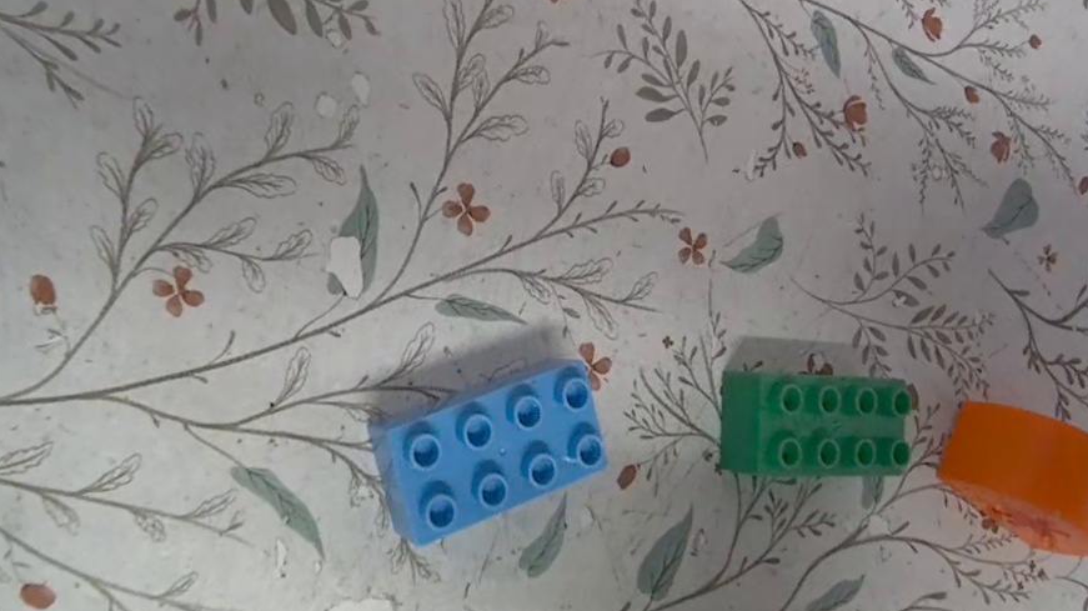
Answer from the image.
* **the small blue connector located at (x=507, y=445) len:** 6.4 centimeters.
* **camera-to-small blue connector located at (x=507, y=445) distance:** 23.6 centimeters.
